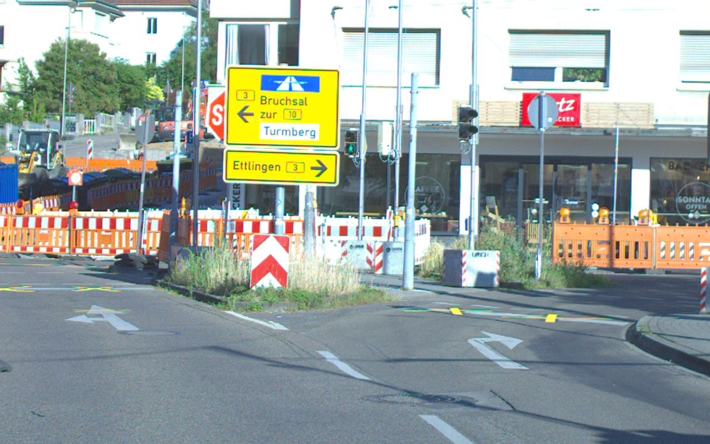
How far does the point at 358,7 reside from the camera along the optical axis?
4946 centimetres

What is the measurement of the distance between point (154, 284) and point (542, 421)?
19.3 meters

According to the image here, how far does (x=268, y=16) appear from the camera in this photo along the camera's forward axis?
166 feet

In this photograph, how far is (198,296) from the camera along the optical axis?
1160 inches

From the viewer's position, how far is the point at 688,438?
12.8 meters

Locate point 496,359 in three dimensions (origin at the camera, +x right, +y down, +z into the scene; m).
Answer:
(1.39, 1.34, 19.27)

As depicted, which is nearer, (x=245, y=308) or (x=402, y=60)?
(x=245, y=308)

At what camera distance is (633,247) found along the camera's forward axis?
4226 cm

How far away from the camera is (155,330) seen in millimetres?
22262

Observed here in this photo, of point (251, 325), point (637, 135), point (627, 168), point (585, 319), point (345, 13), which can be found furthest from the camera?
point (627, 168)

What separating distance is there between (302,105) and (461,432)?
54.3 ft

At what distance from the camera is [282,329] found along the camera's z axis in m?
22.3

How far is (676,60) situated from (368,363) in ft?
101

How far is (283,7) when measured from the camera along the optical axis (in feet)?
166

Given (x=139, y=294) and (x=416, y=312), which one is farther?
(x=139, y=294)

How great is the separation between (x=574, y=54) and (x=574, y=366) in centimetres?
3088

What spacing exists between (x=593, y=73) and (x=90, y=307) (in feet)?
82.4

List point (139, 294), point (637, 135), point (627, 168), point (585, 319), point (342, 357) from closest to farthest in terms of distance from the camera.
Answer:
point (342, 357) → point (585, 319) → point (139, 294) → point (637, 135) → point (627, 168)

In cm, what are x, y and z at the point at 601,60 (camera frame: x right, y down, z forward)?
(609, -396, 4870)

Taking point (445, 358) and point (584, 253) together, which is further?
point (584, 253)

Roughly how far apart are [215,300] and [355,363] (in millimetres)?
10275

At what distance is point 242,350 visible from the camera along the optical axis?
1969cm

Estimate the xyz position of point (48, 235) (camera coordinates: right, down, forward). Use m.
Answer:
(-7.30, 0.33, 46.85)
